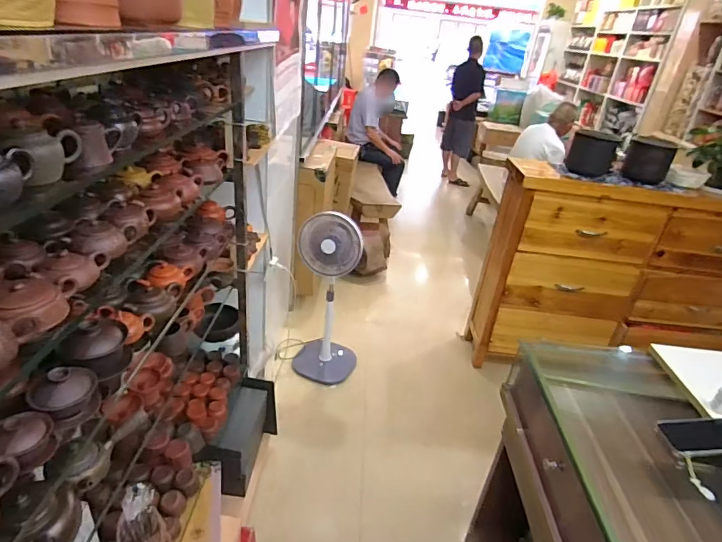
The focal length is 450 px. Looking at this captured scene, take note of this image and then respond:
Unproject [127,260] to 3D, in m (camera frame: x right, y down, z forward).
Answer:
(-0.568, -0.024, 1.101)

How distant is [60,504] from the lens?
68.2cm

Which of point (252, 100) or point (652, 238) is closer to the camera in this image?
point (252, 100)

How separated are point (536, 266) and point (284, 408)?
1323mm

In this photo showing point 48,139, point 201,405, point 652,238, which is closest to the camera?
point 48,139

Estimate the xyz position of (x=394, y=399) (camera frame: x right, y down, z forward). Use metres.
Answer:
(0.157, 0.609, 2.110)

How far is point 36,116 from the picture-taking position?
681mm

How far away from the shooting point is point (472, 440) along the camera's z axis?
1.837m

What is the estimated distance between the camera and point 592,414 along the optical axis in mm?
1111

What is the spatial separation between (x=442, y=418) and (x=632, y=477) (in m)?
1.118

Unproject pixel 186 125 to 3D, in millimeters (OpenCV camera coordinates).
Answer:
(-407, -336, 1060)

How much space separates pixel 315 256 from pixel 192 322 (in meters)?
0.844

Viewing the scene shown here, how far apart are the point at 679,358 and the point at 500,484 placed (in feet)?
2.060

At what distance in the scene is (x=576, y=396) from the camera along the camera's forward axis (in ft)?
3.727

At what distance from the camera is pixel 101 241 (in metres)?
0.761

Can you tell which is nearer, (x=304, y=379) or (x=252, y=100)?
(x=252, y=100)

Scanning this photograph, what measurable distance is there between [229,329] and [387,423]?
2.600ft

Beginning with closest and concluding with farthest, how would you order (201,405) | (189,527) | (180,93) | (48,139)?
(48,139), (180,93), (189,527), (201,405)

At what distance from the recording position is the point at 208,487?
1.232 meters

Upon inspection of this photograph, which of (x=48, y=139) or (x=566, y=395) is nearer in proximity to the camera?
(x=48, y=139)

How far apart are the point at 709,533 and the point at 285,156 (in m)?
2.055

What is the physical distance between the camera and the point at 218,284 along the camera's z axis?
1.395m

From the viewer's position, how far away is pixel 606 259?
2.111 metres
